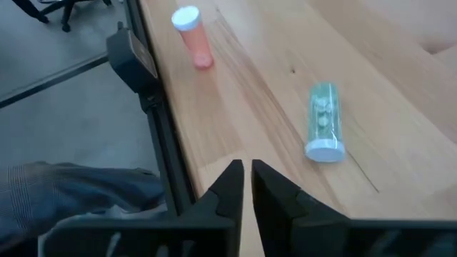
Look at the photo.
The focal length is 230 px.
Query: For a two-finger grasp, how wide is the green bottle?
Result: Roughly 2.4 centimetres.
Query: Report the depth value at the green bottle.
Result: Roughly 17.3 centimetres.
